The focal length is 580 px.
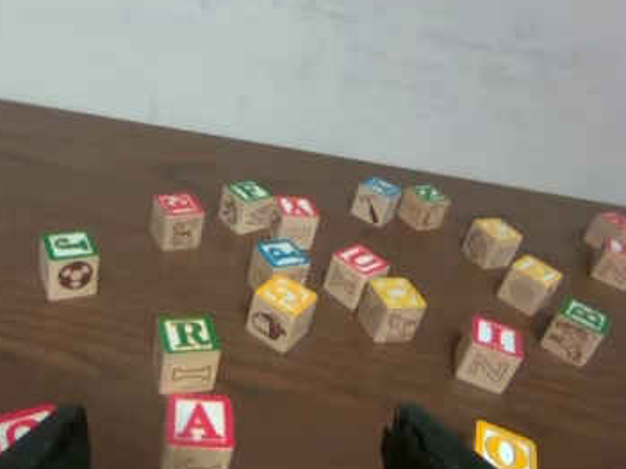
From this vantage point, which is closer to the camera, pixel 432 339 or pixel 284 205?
pixel 432 339

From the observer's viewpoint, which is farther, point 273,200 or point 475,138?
point 475,138

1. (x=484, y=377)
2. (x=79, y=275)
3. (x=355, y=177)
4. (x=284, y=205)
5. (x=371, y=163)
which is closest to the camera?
(x=79, y=275)

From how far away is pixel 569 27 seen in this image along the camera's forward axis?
59.6cm

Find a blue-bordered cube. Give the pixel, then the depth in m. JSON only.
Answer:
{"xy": [280, 259], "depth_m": 0.384}

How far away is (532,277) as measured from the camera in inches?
17.66

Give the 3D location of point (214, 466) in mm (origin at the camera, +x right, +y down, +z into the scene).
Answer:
(-44, 104, 255)

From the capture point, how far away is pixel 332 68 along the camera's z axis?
586mm

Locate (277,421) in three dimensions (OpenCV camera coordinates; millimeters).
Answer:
(-20, 99, 308)

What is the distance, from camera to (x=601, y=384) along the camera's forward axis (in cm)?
41.1

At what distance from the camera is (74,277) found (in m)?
0.336

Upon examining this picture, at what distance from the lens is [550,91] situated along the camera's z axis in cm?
62.8

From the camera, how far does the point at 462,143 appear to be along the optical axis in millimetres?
646

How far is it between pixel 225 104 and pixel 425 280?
275 millimetres

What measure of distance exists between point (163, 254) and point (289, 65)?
10.42 inches

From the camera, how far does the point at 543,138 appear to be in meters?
0.654

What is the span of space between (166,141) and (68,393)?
1.088 ft

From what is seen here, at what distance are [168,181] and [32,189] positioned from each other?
0.116 meters
